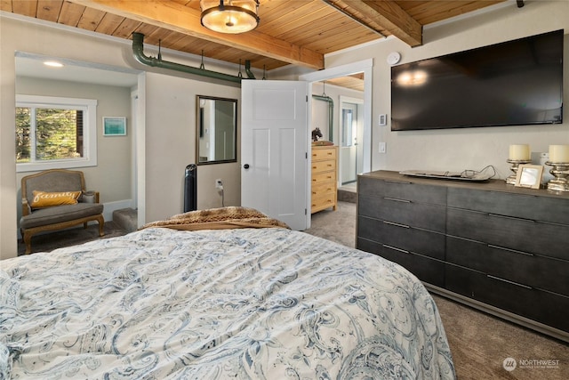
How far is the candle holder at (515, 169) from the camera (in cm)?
239.6
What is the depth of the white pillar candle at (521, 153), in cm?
239.6
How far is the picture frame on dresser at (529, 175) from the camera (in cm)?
224.4
